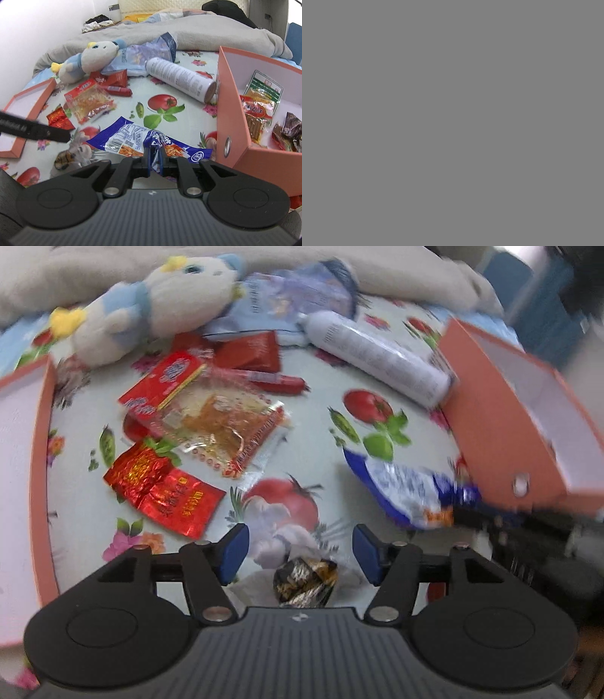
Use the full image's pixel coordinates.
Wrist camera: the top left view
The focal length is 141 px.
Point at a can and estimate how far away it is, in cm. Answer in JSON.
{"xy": [179, 79], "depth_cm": 31.6}
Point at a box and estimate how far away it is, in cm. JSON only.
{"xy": [234, 117], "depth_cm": 13.6}
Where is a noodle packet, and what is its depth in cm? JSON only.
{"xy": [132, 140], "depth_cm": 17.2}
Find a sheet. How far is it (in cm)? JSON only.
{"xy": [121, 106], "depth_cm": 32.5}
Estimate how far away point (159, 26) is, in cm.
67.4
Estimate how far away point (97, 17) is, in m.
1.600
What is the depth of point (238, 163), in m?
0.097
